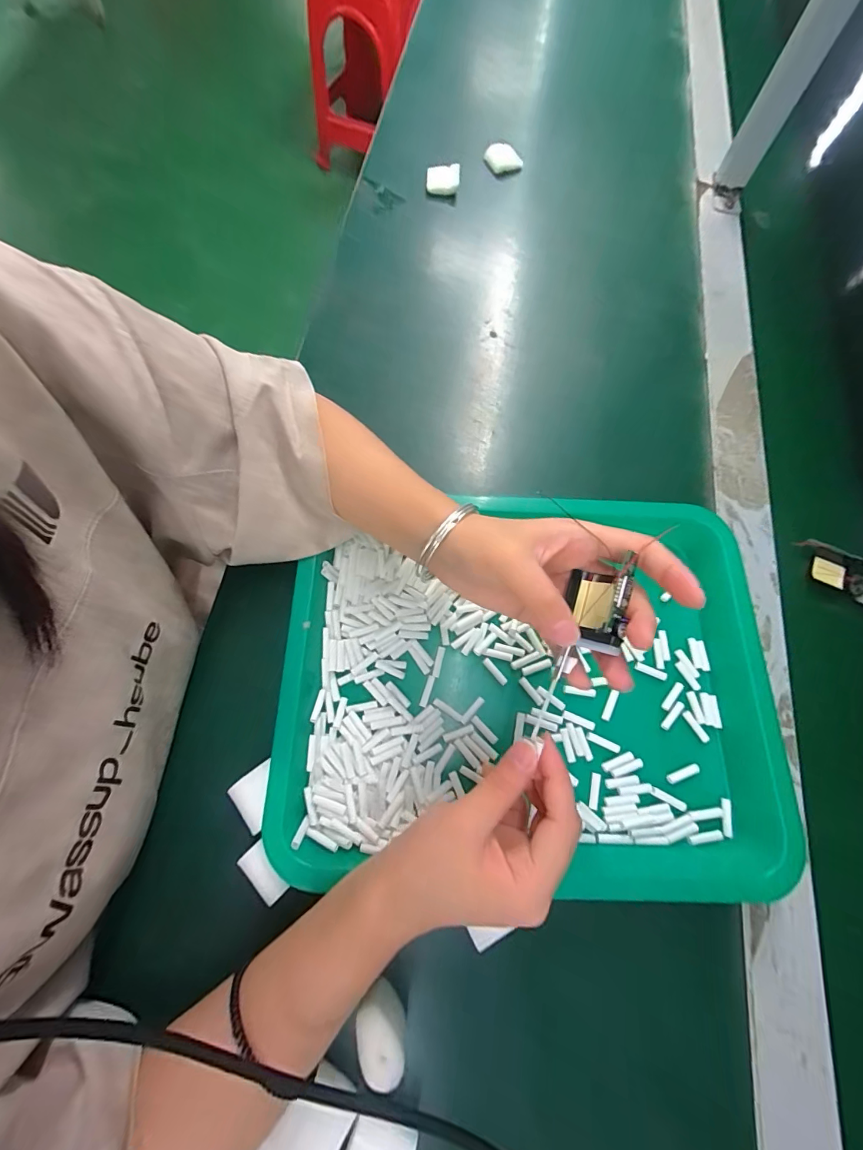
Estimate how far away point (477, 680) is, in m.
0.284
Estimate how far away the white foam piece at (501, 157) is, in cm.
49.6
